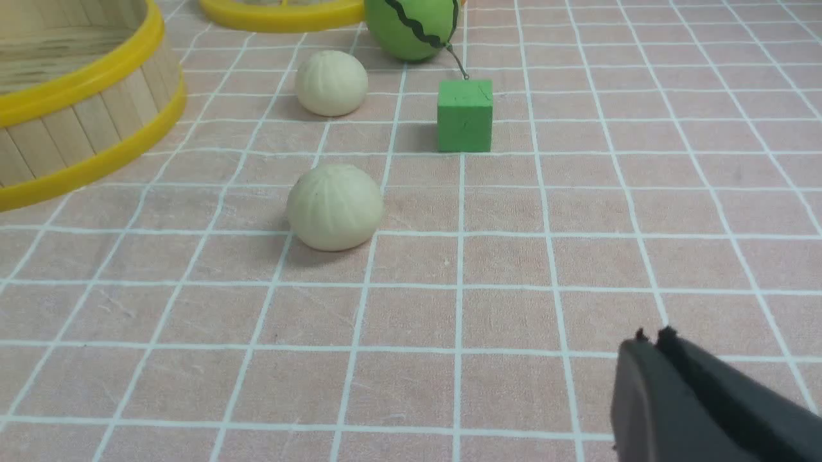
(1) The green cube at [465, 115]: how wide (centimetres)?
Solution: It measures about 3.6 centimetres.
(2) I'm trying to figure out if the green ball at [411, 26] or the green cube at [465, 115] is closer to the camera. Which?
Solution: The green cube, by the look of it.
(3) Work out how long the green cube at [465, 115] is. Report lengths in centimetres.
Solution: Somewhere around 5.3 centimetres.
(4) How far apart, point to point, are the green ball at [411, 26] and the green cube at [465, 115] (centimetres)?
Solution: Close to 11.5 centimetres.
